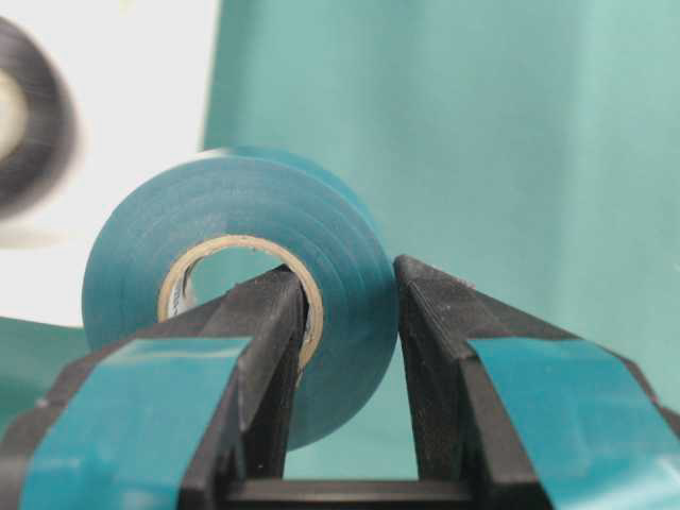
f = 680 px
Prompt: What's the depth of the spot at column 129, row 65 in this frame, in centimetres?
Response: 24.8 cm

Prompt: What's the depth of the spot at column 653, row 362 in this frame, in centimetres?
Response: 26.4 cm

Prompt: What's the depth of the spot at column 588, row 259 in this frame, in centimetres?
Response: 26.4 cm

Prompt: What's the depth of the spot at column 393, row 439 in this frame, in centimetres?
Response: 25.0 cm

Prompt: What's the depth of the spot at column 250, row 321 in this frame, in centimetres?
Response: 10.3 cm

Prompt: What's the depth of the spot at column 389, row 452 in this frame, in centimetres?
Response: 25.0 cm

